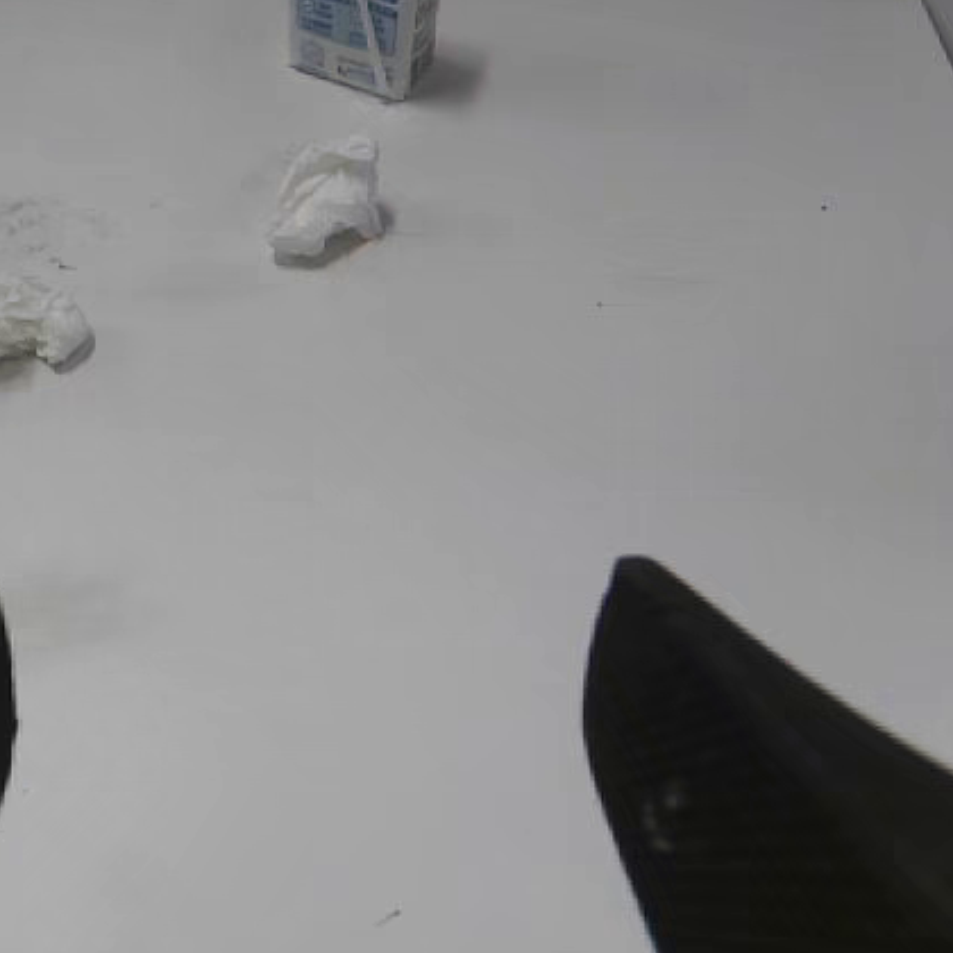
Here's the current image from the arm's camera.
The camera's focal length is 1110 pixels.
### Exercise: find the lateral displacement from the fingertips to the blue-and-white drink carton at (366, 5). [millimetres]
right by 33 millimeters

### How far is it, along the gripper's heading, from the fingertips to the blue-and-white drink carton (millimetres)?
408 millimeters

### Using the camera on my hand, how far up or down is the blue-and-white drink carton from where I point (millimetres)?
up by 38 millimeters

